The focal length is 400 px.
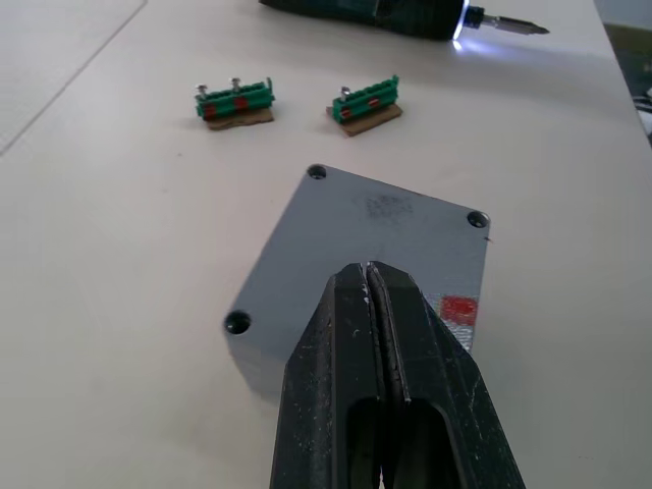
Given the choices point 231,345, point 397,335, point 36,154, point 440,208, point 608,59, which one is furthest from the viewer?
point 608,59

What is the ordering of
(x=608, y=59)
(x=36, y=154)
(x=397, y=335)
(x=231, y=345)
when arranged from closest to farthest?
(x=397, y=335), (x=231, y=345), (x=36, y=154), (x=608, y=59)

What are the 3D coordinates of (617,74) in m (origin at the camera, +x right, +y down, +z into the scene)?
(0.213, -0.123, 0.287)

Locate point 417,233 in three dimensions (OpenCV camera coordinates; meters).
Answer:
(0.030, -0.003, 0.133)

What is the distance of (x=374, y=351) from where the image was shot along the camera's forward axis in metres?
0.063

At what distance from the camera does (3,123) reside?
227 millimetres

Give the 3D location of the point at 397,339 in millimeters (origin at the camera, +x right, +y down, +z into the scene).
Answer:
(11, 15, 64)

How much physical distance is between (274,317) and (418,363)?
2.30 inches

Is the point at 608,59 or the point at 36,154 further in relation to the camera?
the point at 608,59

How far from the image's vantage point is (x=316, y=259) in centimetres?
12.4

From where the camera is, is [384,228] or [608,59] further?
[608,59]

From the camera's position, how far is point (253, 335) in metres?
0.108

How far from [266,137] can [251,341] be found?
15.4cm

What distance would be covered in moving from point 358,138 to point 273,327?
156 millimetres

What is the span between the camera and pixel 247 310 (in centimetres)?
11.3

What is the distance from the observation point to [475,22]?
0.940 feet

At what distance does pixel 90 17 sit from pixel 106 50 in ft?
0.160

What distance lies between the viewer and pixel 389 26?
0.294 m

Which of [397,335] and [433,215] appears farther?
[433,215]

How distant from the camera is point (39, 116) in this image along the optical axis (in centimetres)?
23.1

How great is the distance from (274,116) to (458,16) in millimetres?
156

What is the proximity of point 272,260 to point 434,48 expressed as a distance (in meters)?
0.244

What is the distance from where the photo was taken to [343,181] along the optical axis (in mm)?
143
